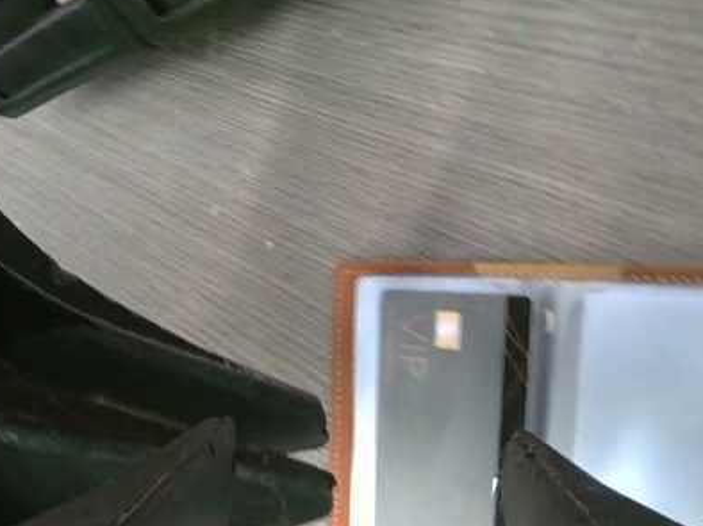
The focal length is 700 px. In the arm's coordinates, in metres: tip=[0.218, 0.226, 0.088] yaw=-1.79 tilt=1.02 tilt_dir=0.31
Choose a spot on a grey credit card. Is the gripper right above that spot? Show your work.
Grey credit card: at (455, 348)
Where the gripper would land: (501, 414)
Offset right in the picture ≈ -0.017 m
Offset up in the picture ≈ 0.018 m
Picture right, in the arm's axes = (cos(yaw), sin(yaw)) = (cos(-1.79), sin(-1.79)) = (-0.217, -0.976)
Picture up, in the arm's axes = (-sin(yaw), cos(yaw)) = (0.976, -0.217)
Move = offset right × picture right + offset up × picture up = -0.017 × (-0.217, -0.976) + 0.018 × (0.976, -0.217) = (0.021, 0.013) m
Target = tip + move = (0.218, 0.226) + (0.021, 0.013) = (0.239, 0.239) m
Distance to move = √(0.021² + 0.013²) = 0.025 m
Lined up (within 0.02 m)? 0.025 ≥ 0.02, so no
